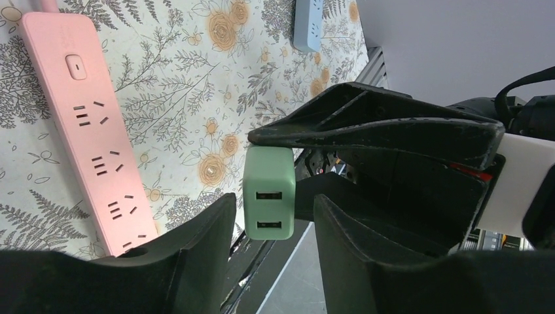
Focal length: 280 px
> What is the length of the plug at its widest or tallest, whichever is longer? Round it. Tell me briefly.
Measured along its longest side, the plug is about 5 cm.
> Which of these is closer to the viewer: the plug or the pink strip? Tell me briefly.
For the plug versus the pink strip, closer to the camera is the plug.
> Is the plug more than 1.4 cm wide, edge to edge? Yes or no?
Yes
